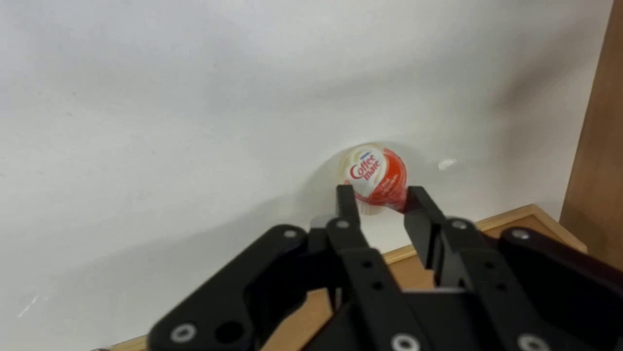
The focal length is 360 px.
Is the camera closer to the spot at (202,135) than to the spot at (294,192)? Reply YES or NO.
YES
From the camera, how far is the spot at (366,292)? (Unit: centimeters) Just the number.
8.7
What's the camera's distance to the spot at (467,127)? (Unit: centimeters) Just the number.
21.6
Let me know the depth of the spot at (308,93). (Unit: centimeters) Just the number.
17.1
